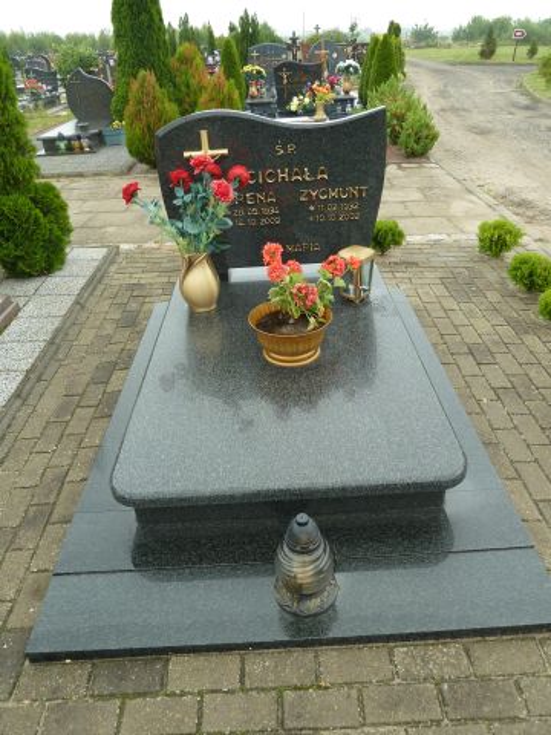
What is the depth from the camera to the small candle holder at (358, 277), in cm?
259.7
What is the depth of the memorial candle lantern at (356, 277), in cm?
259.7
